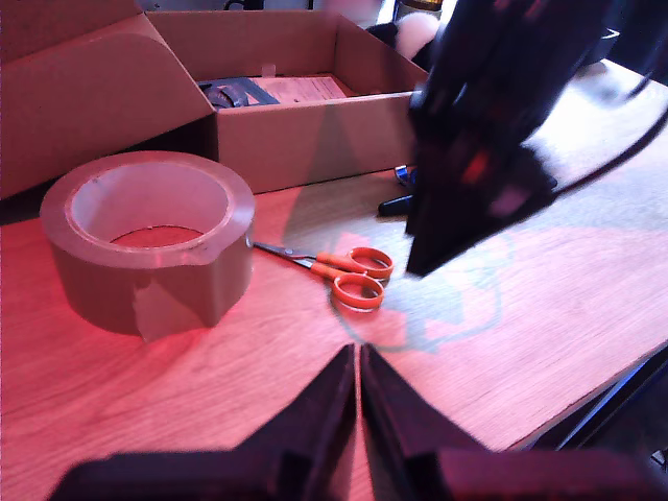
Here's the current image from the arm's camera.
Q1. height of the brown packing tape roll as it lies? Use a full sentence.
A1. The brown packing tape roll rises 1.9 inches from the tabletop.

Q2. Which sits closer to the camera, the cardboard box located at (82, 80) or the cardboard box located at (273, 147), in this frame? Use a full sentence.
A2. For the cardboard box located at (82, 80) versus the cardboard box located at (273, 147), closer to the camera is the cardboard box located at (82, 80).

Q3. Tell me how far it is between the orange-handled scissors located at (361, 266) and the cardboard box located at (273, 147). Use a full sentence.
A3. The direct distance between the orange-handled scissors located at (361, 266) and the cardboard box located at (273, 147) works out to 4.3 inches.

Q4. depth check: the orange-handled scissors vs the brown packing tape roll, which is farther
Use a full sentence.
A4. Comparing the brown packing tape roll and the orange-handled scissors, the more distant object is the orange-handled scissors.

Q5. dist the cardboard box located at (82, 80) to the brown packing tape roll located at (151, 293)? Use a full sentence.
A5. As the crow flies, the cardboard box located at (82, 80) to the brown packing tape roll located at (151, 293) is 4.9 inches.

